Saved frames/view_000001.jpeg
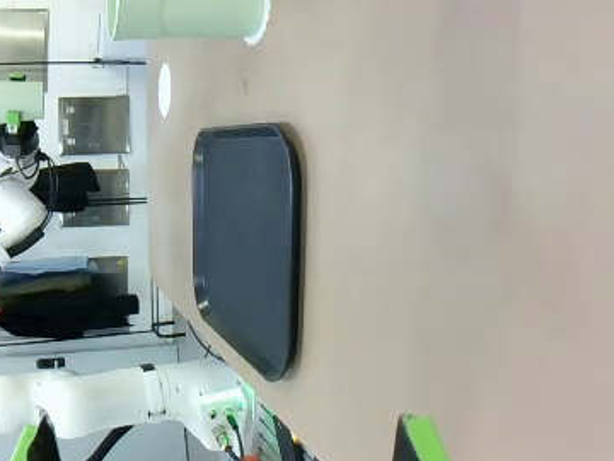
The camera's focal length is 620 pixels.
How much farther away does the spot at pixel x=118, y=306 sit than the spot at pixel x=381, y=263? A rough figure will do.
~152 inches.

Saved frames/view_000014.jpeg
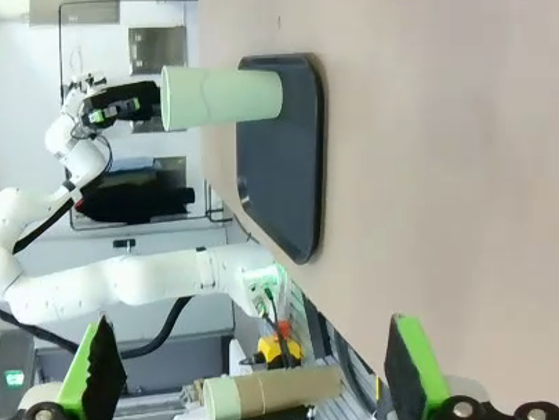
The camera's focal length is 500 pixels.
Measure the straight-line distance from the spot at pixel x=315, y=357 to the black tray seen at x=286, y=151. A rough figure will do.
~19 inches.

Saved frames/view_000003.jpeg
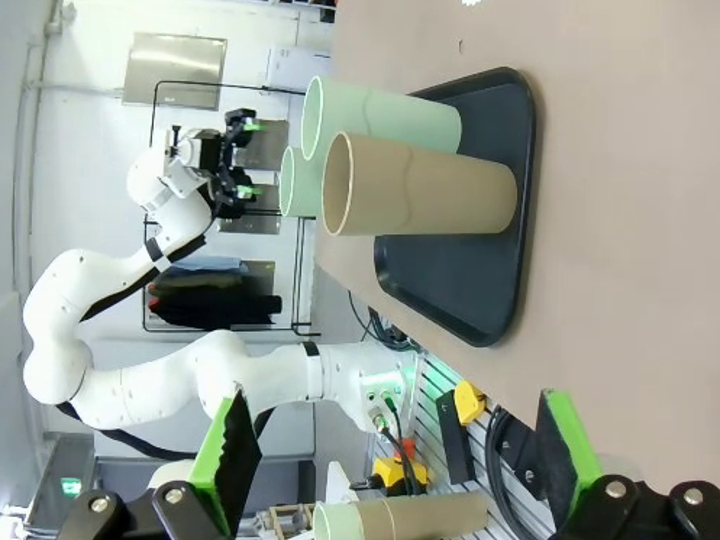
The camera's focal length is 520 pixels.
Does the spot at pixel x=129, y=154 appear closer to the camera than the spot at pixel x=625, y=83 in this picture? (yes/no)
No.

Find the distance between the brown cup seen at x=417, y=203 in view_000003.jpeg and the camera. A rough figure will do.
~16 inches.

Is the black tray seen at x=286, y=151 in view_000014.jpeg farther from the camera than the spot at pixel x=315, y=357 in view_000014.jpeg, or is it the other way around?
The spot at pixel x=315, y=357 in view_000014.jpeg.

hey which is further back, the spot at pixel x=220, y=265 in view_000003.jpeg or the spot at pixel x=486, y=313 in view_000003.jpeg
The spot at pixel x=220, y=265 in view_000003.jpeg.

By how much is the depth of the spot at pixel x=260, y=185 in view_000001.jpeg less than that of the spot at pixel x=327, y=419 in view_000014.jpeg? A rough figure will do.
13 inches.

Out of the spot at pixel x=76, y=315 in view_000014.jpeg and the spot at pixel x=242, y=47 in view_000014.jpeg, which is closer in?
The spot at pixel x=242, y=47 in view_000014.jpeg.

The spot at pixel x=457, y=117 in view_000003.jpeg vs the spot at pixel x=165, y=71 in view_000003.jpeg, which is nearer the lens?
The spot at pixel x=457, y=117 in view_000003.jpeg.

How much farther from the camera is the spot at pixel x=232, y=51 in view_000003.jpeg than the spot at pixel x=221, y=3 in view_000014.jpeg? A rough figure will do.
120 inches.

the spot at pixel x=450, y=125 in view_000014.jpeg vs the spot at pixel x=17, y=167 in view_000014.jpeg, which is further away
The spot at pixel x=17, y=167 in view_000014.jpeg.

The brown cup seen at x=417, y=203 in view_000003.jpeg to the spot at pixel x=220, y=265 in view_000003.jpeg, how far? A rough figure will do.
~156 inches.

